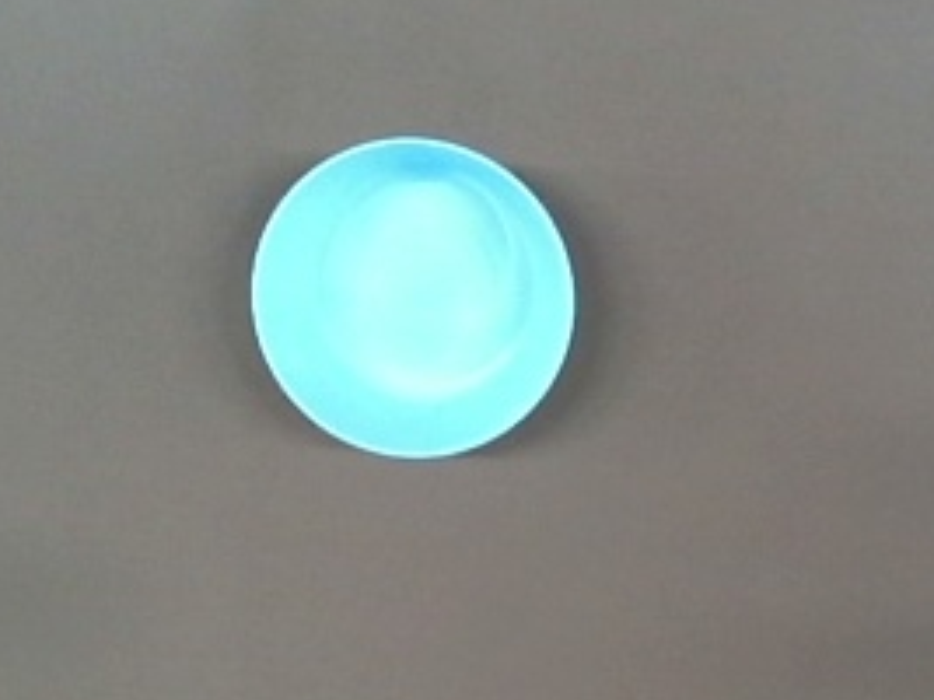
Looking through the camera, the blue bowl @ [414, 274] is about 54.1 cm away.
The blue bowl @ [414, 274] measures 12.0 cm across.
